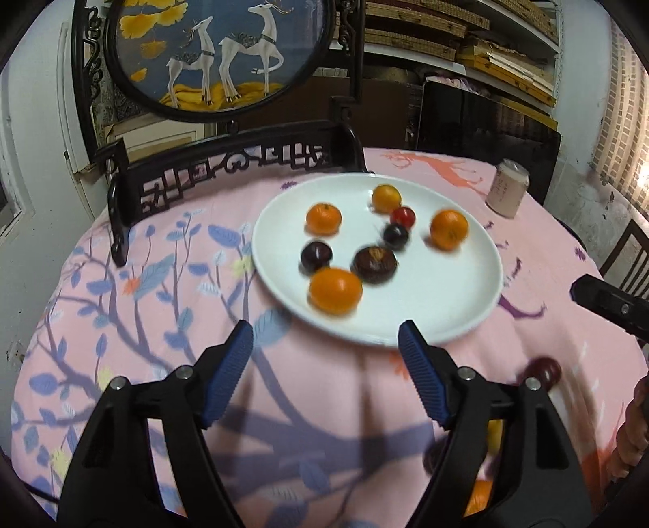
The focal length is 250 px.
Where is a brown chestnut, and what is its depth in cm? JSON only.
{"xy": [375, 264], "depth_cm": 21.3}
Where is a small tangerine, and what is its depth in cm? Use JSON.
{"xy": [323, 218], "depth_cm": 25.7}
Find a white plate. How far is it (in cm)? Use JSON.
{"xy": [467, 320], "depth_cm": 16.8}
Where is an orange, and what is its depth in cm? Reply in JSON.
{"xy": [335, 291], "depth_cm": 18.0}
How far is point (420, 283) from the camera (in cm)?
22.7
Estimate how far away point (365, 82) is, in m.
0.846
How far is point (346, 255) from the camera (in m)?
0.252
